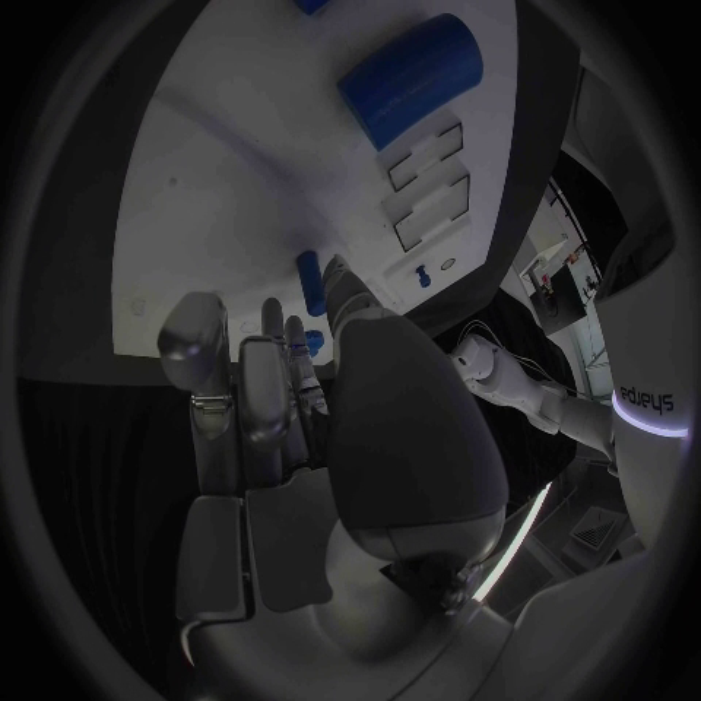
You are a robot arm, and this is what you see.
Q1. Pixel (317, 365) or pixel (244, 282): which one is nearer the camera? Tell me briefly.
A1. Pixel (244, 282) sits closer.

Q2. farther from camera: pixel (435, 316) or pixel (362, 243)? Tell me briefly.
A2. Pixel (435, 316) is further away.

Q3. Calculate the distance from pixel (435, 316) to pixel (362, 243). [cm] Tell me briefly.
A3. Around 37.7 cm.

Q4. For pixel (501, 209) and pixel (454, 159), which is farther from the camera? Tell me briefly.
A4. Pixel (501, 209) is farther.

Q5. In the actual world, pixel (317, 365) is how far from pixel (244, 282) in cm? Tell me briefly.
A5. I get 31.5 cm.

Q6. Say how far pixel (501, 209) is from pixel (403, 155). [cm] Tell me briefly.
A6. Just about 18.2 cm.

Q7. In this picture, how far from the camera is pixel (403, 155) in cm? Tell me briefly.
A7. Estimated at 9.3 cm.

